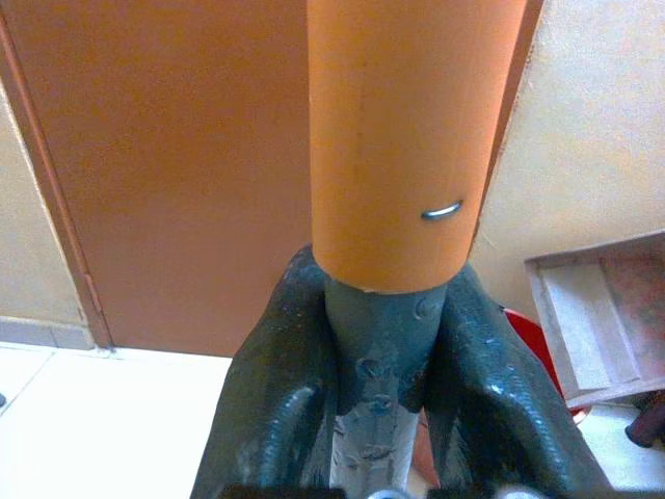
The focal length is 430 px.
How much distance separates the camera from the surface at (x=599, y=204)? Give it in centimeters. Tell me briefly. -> Looking through the camera, the surface at (x=599, y=204) is about 78.6 cm away.
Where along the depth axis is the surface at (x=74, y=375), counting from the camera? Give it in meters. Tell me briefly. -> The range from the camera to the surface at (x=74, y=375) is 0.987 m.
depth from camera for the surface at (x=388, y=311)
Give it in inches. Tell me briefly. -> The surface at (x=388, y=311) is at a depth of 2.5 in.
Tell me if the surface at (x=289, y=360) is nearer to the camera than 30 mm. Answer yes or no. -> No
